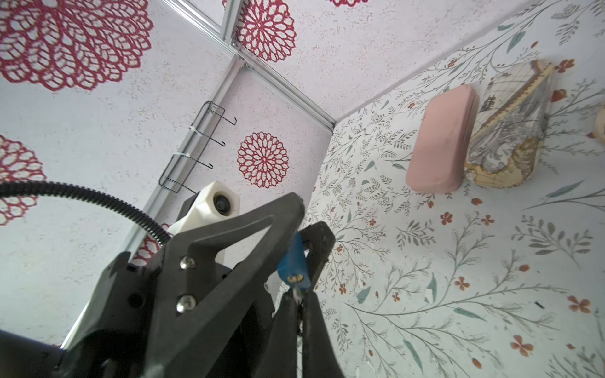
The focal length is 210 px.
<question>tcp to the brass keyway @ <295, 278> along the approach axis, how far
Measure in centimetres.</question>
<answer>0.6 centimetres</answer>
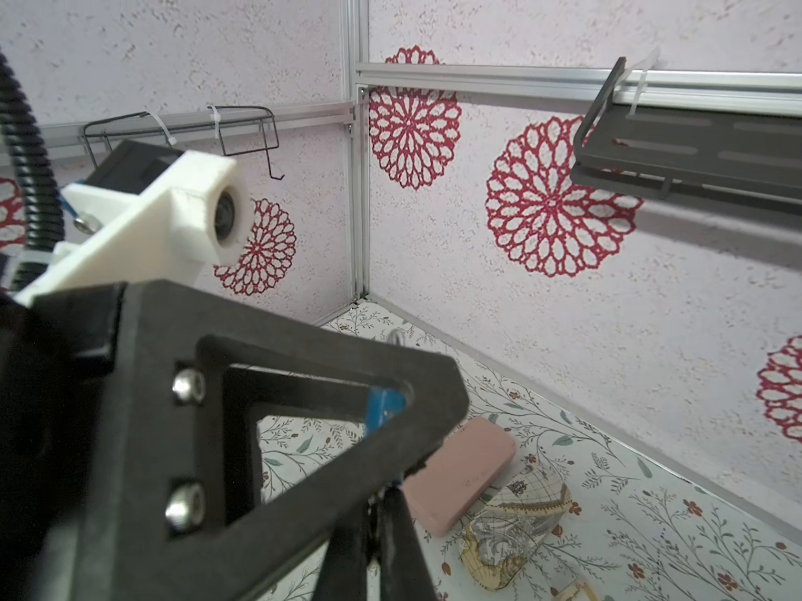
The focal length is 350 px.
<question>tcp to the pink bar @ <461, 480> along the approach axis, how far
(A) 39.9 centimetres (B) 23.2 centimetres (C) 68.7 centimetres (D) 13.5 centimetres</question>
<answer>B</answer>
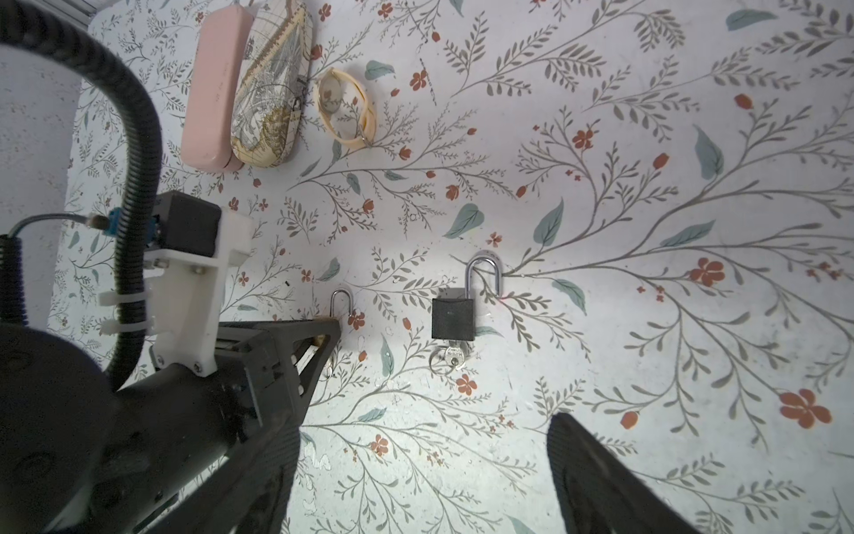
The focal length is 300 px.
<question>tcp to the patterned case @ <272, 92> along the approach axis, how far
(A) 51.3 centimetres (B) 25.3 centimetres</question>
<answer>B</answer>
